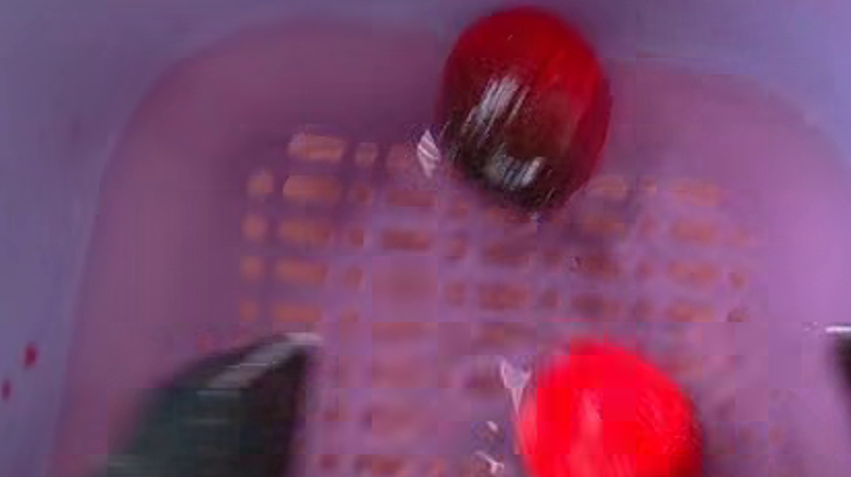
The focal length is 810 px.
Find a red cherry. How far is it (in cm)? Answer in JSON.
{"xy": [525, 91], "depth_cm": 12.3}
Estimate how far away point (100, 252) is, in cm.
12.9
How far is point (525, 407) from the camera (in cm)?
13.5
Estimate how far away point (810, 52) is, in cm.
12.6
